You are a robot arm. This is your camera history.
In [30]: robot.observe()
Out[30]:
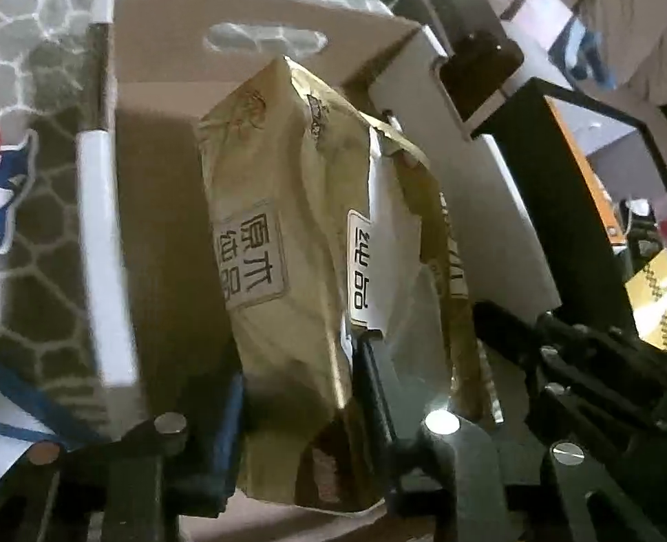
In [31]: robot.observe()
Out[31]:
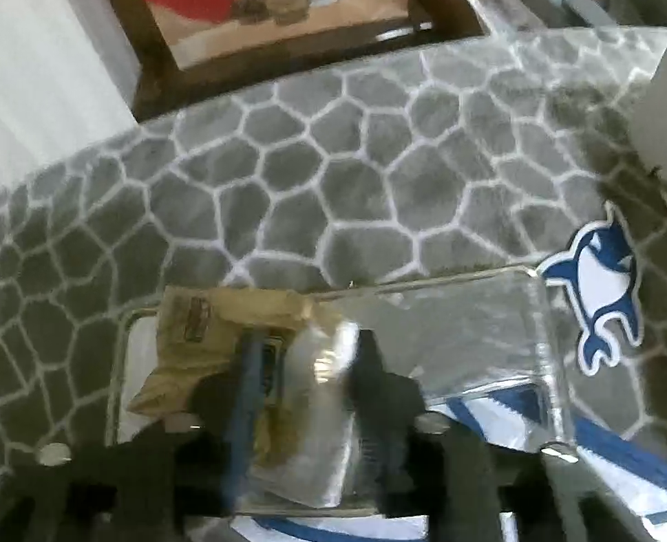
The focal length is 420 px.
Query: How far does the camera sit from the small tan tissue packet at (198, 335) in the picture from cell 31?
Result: Around 4.8 inches.
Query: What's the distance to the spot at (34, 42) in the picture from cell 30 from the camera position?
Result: Around 6.6 inches.
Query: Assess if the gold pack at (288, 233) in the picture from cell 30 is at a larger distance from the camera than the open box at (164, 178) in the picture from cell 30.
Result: Nope.
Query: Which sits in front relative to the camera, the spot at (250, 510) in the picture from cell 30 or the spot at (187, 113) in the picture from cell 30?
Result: The spot at (250, 510) in the picture from cell 30.
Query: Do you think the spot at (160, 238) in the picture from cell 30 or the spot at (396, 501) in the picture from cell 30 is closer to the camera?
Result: The spot at (396, 501) in the picture from cell 30.
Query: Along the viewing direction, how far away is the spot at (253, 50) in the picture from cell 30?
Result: Around 8.0 inches.
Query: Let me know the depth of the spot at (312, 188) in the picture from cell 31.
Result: Around 7.0 inches.
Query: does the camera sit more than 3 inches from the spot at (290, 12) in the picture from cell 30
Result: Yep.
